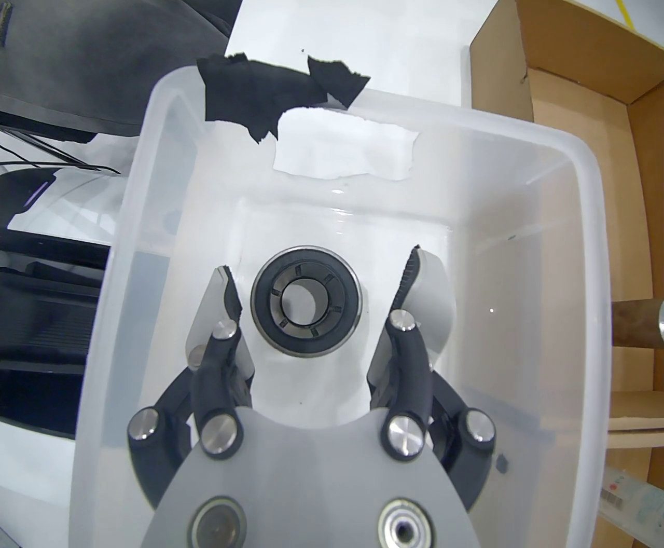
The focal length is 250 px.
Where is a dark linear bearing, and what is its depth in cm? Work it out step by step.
Pixel: (319, 337)
Edge pixels: (251, 301), (361, 301)
Apparent span = 361 - 251 = 110 px
Actual span ≈ 4.9 cm
Depth = focal length × actual span / apparent span = 250 × 4.9 / 110 = 11.1 cm
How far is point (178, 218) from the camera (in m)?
0.116
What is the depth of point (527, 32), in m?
0.201
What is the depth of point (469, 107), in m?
0.219
